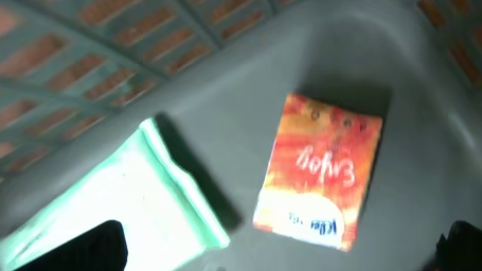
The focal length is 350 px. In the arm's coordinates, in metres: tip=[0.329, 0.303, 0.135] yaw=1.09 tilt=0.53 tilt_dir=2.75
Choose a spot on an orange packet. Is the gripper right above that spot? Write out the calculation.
Orange packet: pixel (313, 193)
Where the gripper would land: (287, 195)
Offset right in the image: about 0.013 m
Offset up in the image: about 0.001 m
Image right, in the arm's axes = (cos(yaw), sin(yaw)) = (cos(1.09), sin(1.09)) = (0.462, 0.887)
Image up, in the arm's axes = (-sin(yaw), cos(yaw)) = (-0.887, 0.462)
Move = offset right * image right + offset up * image up = 0.013 * (0.462, 0.887) + 0.001 * (-0.887, 0.462) = (0.005, 0.012) m
Goal = tip + move = (0.329, 0.303) + (0.005, 0.012) = (0.334, 0.315) m
Length of the move = sqrt(0.005^2 + 0.012^2) = 0.013 m
Lined up (within 0.02 m)? 0.013 < 0.02, so yes
